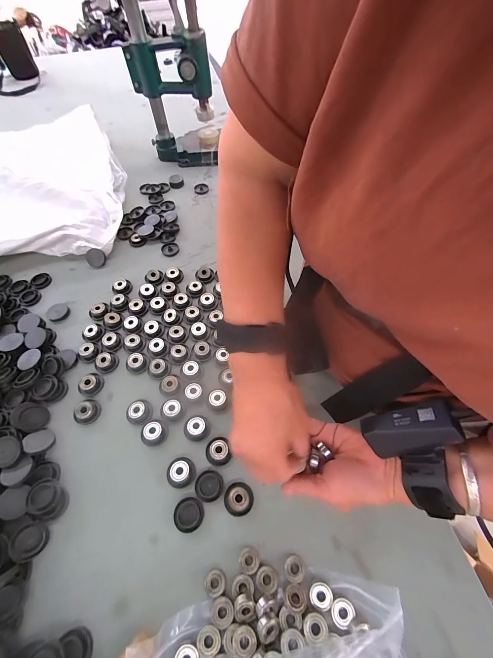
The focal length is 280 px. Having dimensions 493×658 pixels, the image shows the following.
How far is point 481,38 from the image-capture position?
0.10 meters

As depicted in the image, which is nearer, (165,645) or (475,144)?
(475,144)

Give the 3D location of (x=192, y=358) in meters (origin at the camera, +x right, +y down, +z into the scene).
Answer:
(-0.079, 0.043, 0.404)

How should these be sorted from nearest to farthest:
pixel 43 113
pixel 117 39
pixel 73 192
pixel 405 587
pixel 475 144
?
pixel 475 144 < pixel 405 587 < pixel 73 192 < pixel 43 113 < pixel 117 39

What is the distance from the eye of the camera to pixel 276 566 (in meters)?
0.28

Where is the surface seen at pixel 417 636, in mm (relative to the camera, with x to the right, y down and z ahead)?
(158, 284, 257)

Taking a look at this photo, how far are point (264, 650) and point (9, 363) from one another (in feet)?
1.46

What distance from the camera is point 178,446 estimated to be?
340 mm

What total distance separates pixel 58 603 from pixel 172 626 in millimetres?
117

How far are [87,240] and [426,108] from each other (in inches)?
21.30

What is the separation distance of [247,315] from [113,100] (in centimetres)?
108.5

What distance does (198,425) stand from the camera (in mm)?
340

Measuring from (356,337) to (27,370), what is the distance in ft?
1.40

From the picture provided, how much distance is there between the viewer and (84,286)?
0.49 m

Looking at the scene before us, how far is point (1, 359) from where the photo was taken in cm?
39.2

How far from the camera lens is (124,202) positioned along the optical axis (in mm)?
595

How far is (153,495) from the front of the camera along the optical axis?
0.31 m

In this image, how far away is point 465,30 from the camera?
98mm

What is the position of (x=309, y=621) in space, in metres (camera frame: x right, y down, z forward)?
(0.057, 0.264, 0.251)

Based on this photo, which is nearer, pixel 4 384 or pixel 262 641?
pixel 262 641

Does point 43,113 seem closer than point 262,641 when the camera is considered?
No

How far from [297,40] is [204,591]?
0.42 meters

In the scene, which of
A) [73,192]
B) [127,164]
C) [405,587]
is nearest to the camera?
[405,587]
